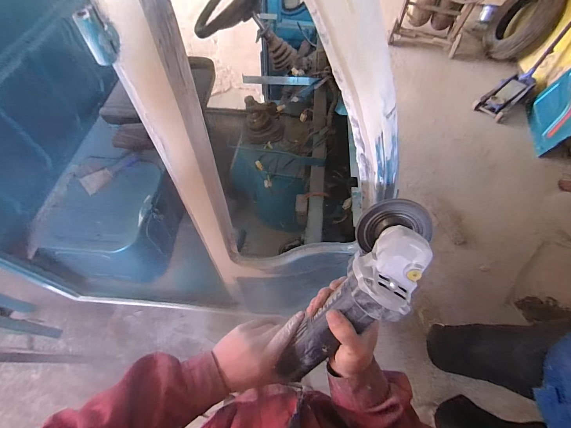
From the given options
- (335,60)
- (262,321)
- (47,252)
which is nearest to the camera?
(335,60)

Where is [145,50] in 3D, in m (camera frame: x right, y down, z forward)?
(-0.118, -0.138, 0.232)

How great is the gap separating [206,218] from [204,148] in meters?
0.159

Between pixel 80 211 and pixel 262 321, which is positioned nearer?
pixel 262 321

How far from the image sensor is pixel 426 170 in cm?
214.9

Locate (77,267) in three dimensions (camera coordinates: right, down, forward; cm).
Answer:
(-77.2, 19.7, 102.5)

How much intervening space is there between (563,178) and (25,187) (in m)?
3.007

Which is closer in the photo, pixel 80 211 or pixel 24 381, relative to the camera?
pixel 80 211

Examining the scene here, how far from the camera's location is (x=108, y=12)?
0.210 metres

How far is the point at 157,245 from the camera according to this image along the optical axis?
3.546ft

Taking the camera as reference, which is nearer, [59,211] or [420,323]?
[59,211]

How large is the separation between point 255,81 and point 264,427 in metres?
0.984

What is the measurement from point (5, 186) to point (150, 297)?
0.615 meters

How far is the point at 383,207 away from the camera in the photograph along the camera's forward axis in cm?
34.7

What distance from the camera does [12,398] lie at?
1352mm

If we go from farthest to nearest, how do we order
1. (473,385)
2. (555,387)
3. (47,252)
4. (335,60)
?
1. (473,385)
2. (47,252)
3. (555,387)
4. (335,60)

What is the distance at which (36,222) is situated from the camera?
95.9cm

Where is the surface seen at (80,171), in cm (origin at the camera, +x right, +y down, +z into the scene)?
(-80.8, -16.8, 109.0)

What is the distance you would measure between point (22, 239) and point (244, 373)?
100.8cm

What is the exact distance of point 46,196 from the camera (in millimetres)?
1006

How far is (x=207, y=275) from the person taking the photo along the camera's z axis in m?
1.132

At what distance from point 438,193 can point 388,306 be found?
2.165m

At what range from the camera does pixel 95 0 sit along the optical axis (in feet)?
0.666
